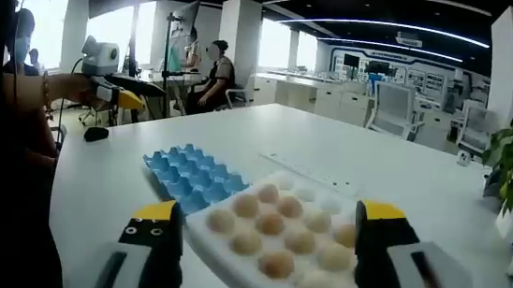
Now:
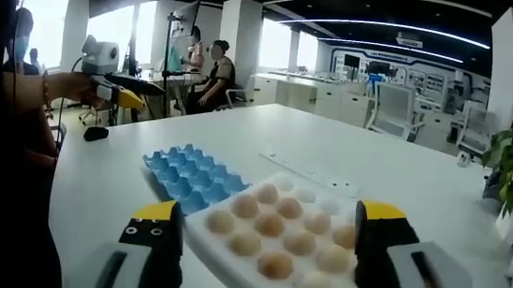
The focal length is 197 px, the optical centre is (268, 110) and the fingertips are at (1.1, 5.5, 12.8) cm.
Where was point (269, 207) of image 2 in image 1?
[269, 206]
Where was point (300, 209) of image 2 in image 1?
[300, 209]
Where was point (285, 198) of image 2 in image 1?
[285, 197]
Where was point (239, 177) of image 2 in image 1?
[239, 176]
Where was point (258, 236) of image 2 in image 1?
[259, 235]
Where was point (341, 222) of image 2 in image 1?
[341, 221]
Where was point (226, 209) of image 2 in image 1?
[227, 209]
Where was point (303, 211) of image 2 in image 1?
[304, 210]
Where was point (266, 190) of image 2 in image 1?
[266, 189]
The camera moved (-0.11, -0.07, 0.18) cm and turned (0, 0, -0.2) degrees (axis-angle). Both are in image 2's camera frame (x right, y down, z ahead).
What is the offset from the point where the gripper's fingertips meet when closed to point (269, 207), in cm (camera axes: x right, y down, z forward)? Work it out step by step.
In image 1: (269, 206)
Lens distortion: small
With the camera's turn undone = (269, 206) rotated by (0, 0, 0.2) degrees = (269, 206)
Parallax in y = 206 - 207 = -1 px, too small to triangulate
Depth ~ 29.4 cm
Right of the camera ~ 0.1 cm
Down from the camera ~ 15.8 cm
From the fingertips = (right, down, depth) - fingertips = (0.1, 15.8, 29.4) - (1.1, 5.5, 12.8) = (-1.0, 10.3, 16.6) cm
Between the fingers? no
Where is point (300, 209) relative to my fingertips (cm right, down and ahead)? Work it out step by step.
In image 1: (300, 209)
Lens distortion: too large to triangulate
Depth ~ 28.2 cm
Right of the camera ~ 5.1 cm
Down from the camera ~ 15.8 cm
From the fingertips = (right, down, depth) - fingertips = (5.1, 15.8, 28.2) - (1.1, 5.5, 12.8) = (4.0, 10.3, 15.4) cm
Between the fingers? no
